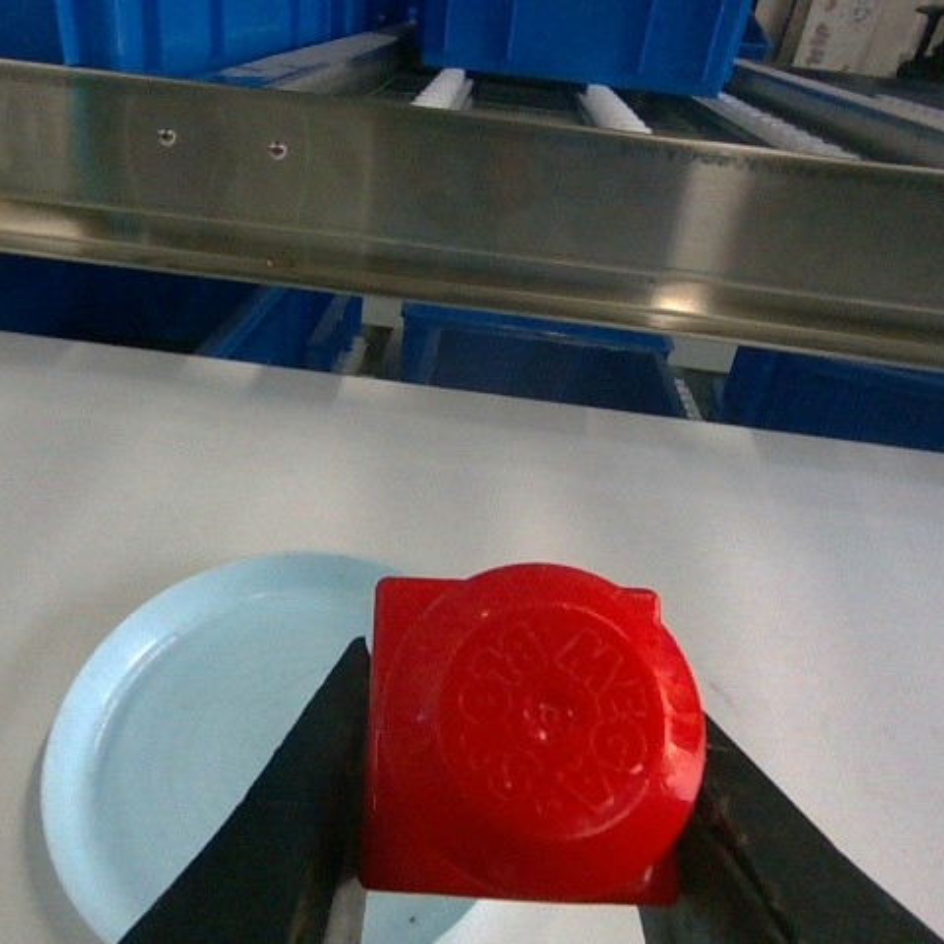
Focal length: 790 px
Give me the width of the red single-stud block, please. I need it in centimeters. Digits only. 3.1
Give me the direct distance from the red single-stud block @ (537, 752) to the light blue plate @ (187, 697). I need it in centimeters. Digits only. 29.0
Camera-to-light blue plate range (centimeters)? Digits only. 32.8
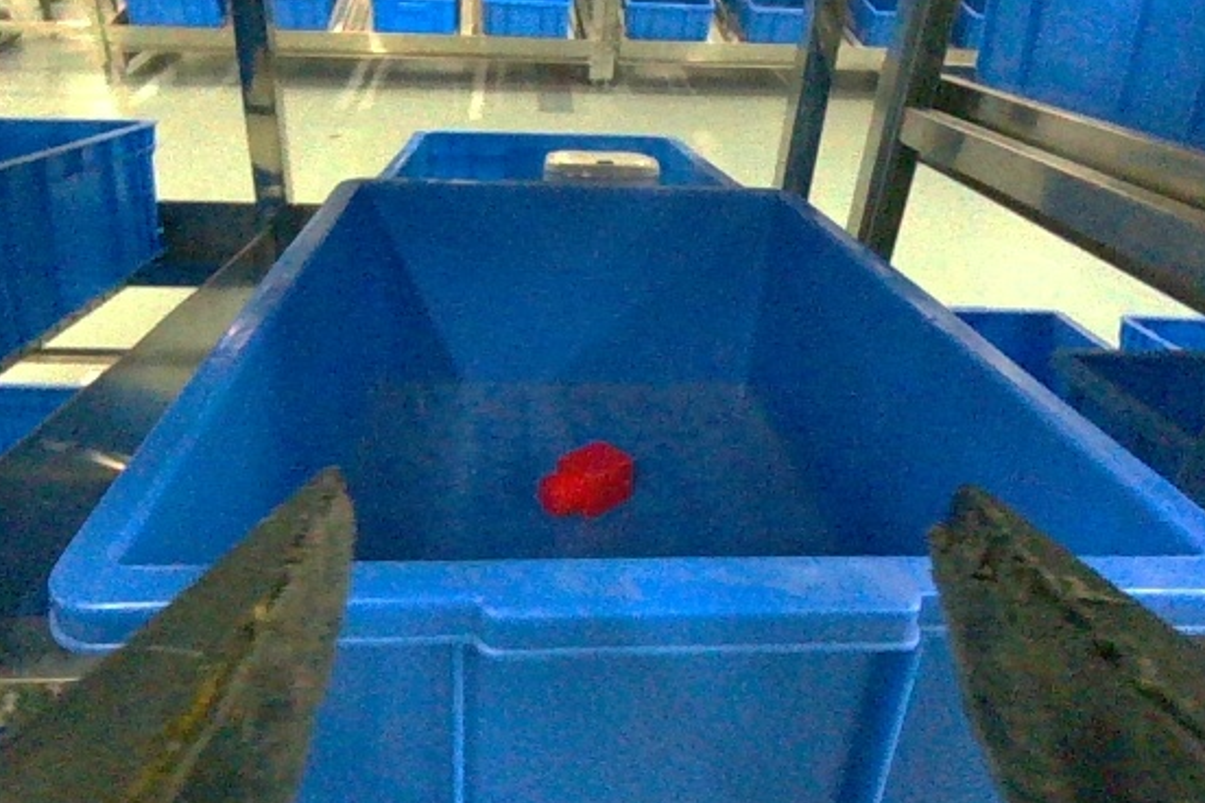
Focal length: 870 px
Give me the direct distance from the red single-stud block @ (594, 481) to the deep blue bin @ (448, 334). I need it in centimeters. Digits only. 21.9
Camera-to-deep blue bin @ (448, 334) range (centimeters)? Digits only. 71.7
